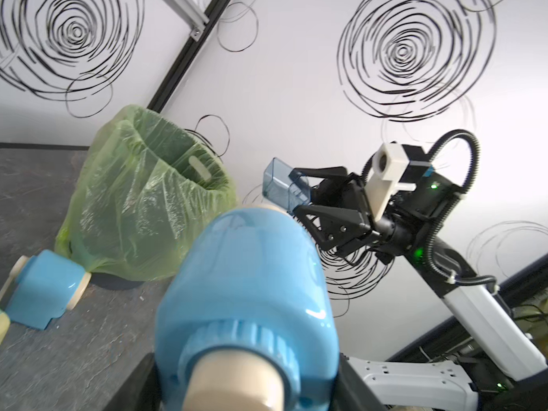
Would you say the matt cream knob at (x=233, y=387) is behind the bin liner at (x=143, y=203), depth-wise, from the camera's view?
no
